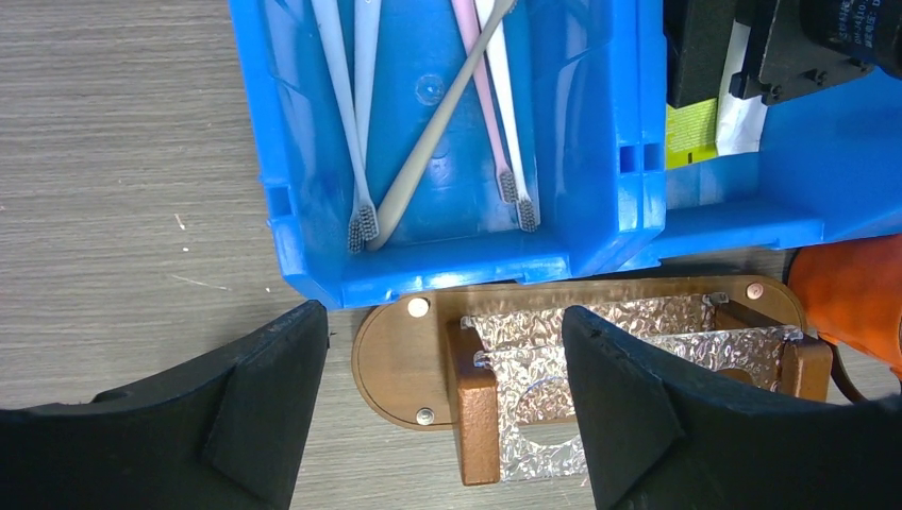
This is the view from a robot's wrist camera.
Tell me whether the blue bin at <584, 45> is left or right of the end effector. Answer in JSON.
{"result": "right"}
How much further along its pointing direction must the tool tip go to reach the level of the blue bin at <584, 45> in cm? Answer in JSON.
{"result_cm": 12.6}
